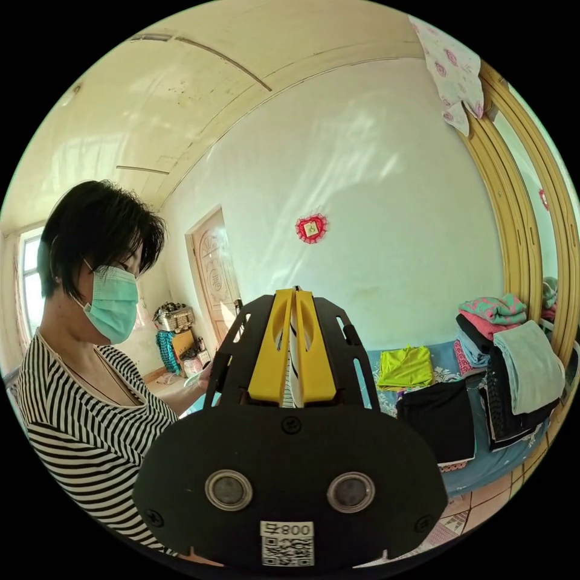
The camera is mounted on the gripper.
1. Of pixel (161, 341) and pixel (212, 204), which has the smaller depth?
Pixel (212, 204) is nearer the lens.
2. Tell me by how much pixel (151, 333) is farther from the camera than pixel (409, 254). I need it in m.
Close to 2.12 m.
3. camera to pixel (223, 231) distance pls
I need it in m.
2.54 m, roughly.
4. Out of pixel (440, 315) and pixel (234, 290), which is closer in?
Looks like pixel (440, 315).
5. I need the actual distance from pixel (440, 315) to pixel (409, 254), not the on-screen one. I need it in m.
About 0.65 m.
